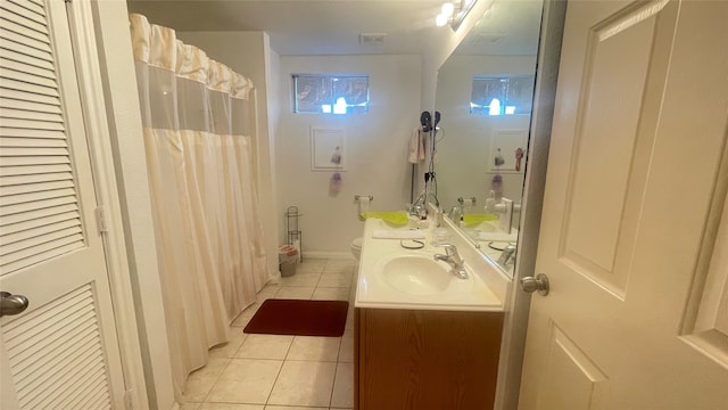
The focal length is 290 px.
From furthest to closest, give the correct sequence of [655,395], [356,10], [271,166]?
[271,166], [356,10], [655,395]

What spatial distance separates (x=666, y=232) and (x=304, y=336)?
2.03 metres

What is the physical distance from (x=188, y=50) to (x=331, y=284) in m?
2.19

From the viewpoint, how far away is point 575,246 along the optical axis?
0.75 metres

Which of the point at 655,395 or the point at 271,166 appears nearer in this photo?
the point at 655,395

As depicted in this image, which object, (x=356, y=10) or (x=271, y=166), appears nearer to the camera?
(x=356, y=10)

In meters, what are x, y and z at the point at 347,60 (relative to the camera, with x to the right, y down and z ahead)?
(-0.17, -1.51, 2.99)

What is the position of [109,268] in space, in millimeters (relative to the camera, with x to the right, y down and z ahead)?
(-964, 239, 1084)

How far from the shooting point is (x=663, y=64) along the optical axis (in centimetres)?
52

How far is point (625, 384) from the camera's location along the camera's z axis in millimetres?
590

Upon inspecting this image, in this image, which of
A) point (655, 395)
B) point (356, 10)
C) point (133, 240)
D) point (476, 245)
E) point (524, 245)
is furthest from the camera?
point (356, 10)

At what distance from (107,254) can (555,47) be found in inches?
66.4

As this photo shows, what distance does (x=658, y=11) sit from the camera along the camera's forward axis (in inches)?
21.0

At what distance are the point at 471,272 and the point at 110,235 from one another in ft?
4.94

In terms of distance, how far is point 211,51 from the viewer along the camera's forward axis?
246 centimetres

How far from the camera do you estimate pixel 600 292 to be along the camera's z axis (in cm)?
66

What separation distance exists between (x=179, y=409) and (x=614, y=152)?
6.73 feet

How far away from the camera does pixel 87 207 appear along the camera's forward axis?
998 millimetres

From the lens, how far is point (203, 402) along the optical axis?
4.99 feet

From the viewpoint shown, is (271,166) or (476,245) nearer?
(476,245)

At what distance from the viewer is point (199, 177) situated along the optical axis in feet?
5.78

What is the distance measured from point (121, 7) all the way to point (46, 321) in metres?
1.14

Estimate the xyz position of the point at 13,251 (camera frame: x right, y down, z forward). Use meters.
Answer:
(-0.97, 0.13, 0.79)
